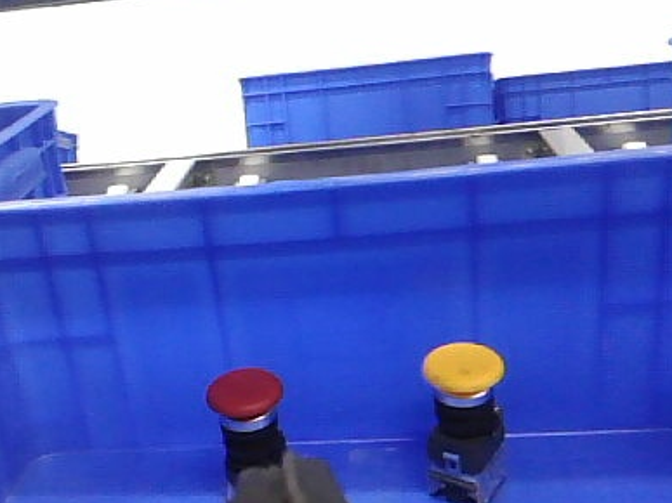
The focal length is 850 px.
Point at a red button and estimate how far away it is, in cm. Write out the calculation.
Location: (245, 392)
Endpoints: (207, 394), (282, 394)
Span in pixels = 282 - 207 = 75 px
Real span: about 3.7 cm
Depth = focal length * real span / span in pixels = 850 * 3.7 / 75 = 41.9 cm
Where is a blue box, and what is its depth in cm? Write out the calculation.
Location: (431, 94)
Endpoints: (246, 112), (491, 88)
Span in pixels = sqrt((491 - 246)^2 + (112 - 88)^2) = 246 px
Real span: about 42.1 cm
Depth = focal length * real span / span in pixels = 850 * 42.1 / 246 = 145.5 cm
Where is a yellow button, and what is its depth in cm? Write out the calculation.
Location: (461, 368)
Endpoints: (422, 369), (504, 369)
Span in pixels = 504 - 422 = 82 px
Real span: about 3.8 cm
Depth = focal length * real span / span in pixels = 850 * 3.8 / 82 = 39.4 cm
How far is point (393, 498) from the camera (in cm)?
45.6
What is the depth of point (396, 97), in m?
1.47
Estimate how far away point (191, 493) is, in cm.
47.8
